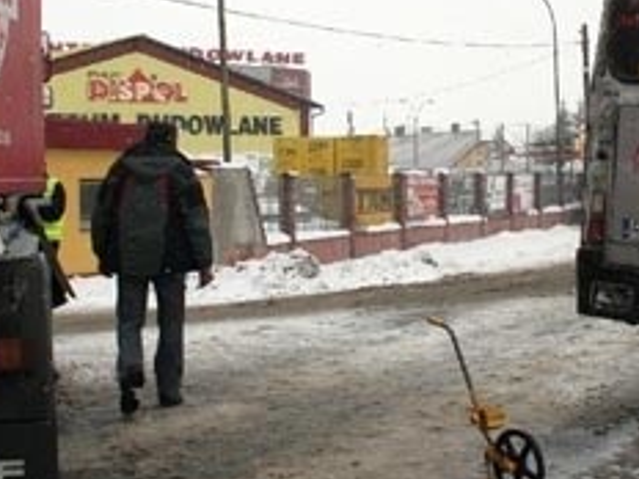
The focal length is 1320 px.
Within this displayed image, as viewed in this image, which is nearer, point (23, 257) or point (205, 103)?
point (23, 257)

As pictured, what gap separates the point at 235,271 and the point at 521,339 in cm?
921

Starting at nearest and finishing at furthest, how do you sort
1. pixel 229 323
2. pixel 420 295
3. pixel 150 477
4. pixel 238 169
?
pixel 150 477
pixel 229 323
pixel 420 295
pixel 238 169

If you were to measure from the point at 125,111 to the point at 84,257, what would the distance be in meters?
24.8

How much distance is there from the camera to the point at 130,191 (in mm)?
8047

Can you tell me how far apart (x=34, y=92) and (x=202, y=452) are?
200 centimetres

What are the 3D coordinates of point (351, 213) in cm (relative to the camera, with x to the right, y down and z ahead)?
(59, -49, 2447)

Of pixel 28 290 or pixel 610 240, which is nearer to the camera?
pixel 28 290

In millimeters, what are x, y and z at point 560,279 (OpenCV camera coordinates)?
(3274, 542, 17884)

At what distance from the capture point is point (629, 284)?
24.6 ft

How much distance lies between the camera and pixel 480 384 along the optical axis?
8.83 m

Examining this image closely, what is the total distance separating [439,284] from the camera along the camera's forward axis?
714 inches

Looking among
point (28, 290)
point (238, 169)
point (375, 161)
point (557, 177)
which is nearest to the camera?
point (28, 290)

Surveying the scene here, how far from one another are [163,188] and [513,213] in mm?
25314

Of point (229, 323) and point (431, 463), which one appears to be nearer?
point (431, 463)

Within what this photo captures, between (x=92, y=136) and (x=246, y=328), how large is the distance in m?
11.8

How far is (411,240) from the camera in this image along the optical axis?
87.9 ft

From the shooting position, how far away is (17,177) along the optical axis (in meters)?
5.95

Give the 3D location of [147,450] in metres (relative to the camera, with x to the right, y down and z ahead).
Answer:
(-0.88, 1.08, 6.92)

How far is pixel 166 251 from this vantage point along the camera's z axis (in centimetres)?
798

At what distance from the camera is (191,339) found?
1145 centimetres

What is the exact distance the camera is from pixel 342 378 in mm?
9122

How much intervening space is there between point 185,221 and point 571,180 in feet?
113
